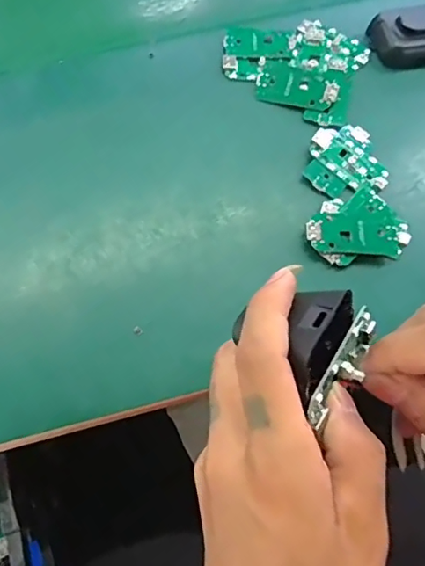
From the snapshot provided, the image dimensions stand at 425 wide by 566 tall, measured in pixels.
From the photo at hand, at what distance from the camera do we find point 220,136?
0.413 metres

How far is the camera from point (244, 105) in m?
0.423

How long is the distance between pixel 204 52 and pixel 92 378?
28.9cm

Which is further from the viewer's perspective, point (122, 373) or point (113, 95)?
point (113, 95)

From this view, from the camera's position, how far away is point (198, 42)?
43.6 cm

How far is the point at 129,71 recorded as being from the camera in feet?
1.394

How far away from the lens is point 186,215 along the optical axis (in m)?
0.385

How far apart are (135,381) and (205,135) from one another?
0.204 m

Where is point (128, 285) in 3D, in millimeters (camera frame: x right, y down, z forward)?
(-61, 0, 360)

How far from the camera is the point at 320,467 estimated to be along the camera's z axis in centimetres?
18.7

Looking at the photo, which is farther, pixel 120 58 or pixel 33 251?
pixel 120 58

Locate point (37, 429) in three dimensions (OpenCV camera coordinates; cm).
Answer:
(-11.6, 9.5, 32.8)

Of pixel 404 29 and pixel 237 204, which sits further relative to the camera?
pixel 404 29

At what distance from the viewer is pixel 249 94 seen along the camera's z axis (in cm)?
42.5

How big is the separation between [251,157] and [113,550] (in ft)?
1.218

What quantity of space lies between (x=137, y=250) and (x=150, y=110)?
0.425ft

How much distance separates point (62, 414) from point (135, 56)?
303 millimetres

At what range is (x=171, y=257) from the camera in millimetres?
370

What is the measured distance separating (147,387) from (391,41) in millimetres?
349

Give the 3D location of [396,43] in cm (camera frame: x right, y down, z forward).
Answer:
(15.1, -20.3, 44.1)

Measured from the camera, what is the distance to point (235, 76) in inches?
16.89
